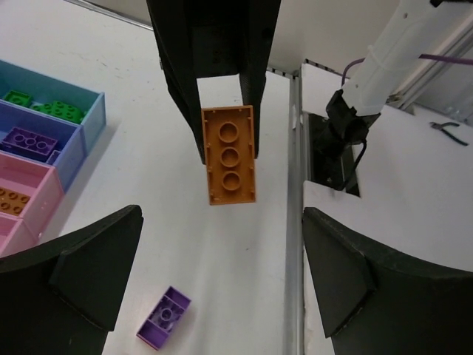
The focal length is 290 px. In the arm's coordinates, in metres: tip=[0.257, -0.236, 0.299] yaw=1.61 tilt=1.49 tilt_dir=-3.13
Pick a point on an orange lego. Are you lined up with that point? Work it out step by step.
Orange lego: at (227, 126)
Where the gripper would land, going straight down: (171, 304)
Error right in the image: about 0.002 m
Error up in the image: about 0.062 m
Image right, in the arm's axes = (cos(yaw), sin(yaw)) = (cos(1.61), sin(1.61)) = (-0.039, 0.999)
Image up, in the arm's axes = (-sin(yaw), cos(yaw)) = (-0.999, -0.039)
Move = error right * image right + error up * image up = 0.002 * (-0.039, 0.999) + 0.062 * (-0.999, -0.039) = (-0.062, 0.000) m
Goal = tip + move = (0.257, -0.236) + (-0.062, 0.000) = (0.195, -0.236) m
Distance to move = sqrt((-0.062)^2 + 0.000^2) = 0.062 m
Lined up (within 0.02 m)? 0.062 >= 0.02, so no
